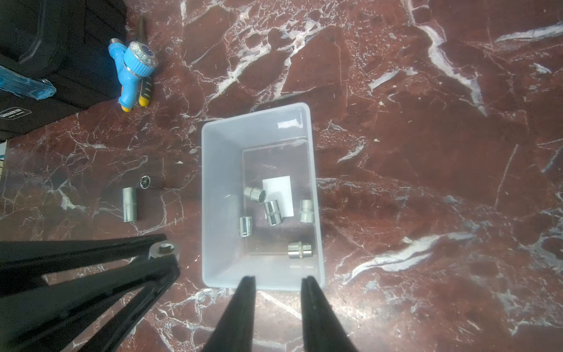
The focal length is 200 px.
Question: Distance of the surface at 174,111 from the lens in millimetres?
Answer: About 310 mm.

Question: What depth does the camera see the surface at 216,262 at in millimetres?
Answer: About 193 mm.

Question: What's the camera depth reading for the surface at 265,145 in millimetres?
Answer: About 255 mm.

